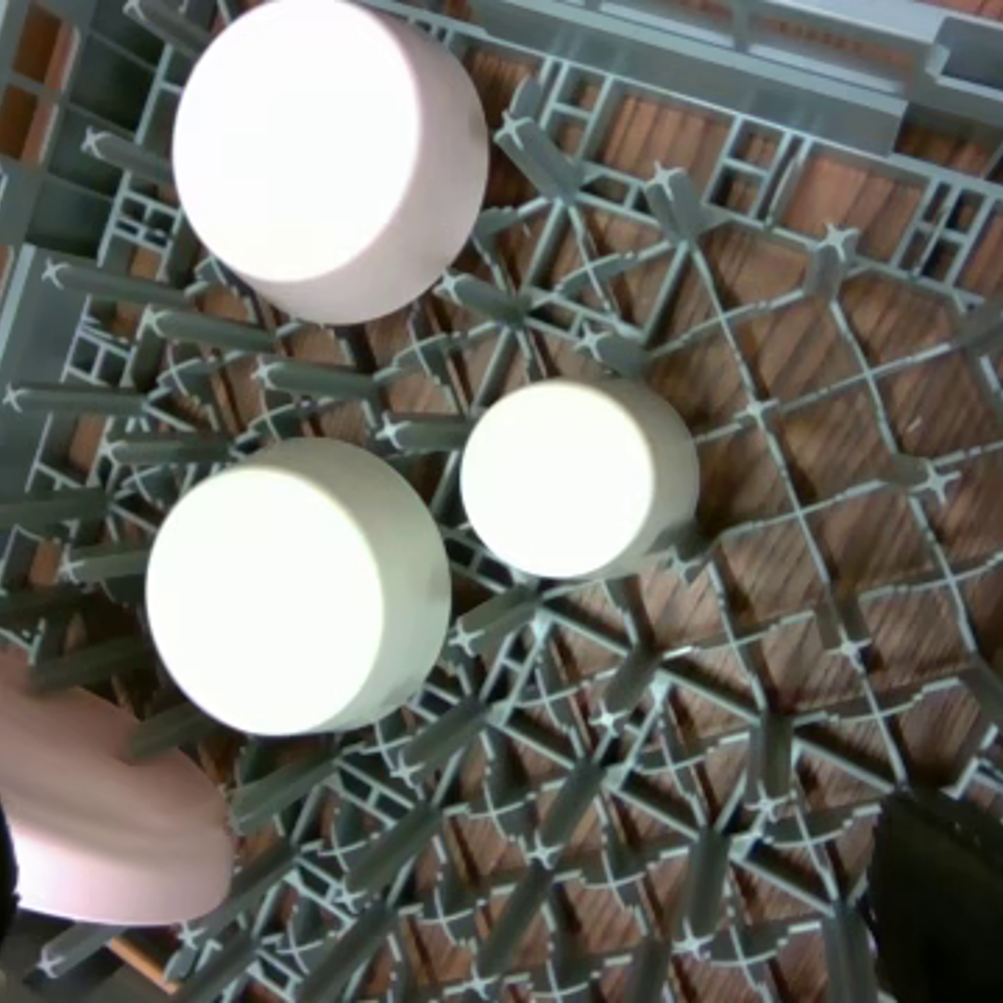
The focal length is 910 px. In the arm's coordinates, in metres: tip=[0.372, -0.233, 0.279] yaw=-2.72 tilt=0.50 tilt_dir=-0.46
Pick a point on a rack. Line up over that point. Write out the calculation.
Rack: at (892, 502)
Where the gripper would land: (670, 557)
Error right in the image ≈ 0.077 m
Error up in the image ≈ 0.021 m
Image right, in the arm's axes = (cos(yaw), sin(yaw)) = (cos(-2.72), sin(-2.72)) = (-0.912, -0.409)
Image up, in the arm's axes = (-sin(yaw), cos(yaw)) = (0.409, -0.912)
Move = error right × image right + error up × image up = 0.077 × (-0.912, -0.409) + 0.021 × (0.409, -0.912) = (-0.062, -0.051) m
Goal = tip + move = (0.372, -0.233) + (-0.062, -0.051) = (0.310, -0.284) m
Length of the move = √((-0.062)² + (-0.051)²) = 0.080 m
Lined up already (within 0.02 m)? 0.080 ≥ 0.02, so no
